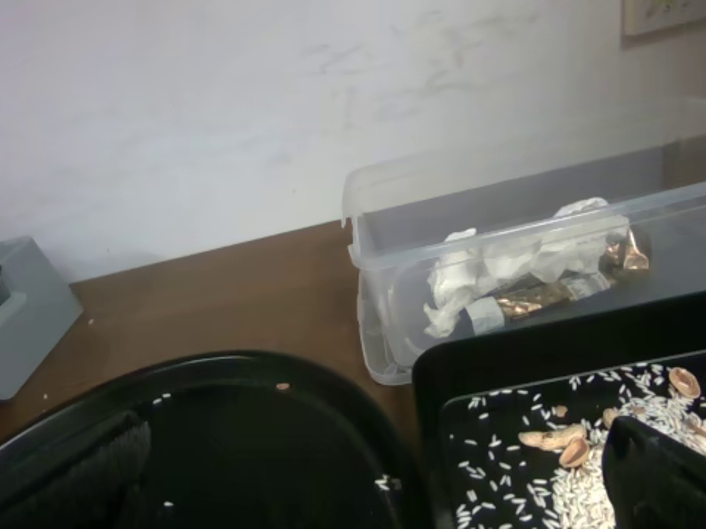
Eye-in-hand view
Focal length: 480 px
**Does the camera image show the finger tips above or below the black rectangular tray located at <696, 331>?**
Below.

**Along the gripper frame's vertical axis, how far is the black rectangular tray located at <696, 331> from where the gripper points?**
0.093 m down.

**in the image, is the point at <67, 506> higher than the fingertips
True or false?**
False.

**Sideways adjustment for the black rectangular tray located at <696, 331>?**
0.204 m right.

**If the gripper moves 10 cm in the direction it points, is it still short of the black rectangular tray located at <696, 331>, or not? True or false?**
True.

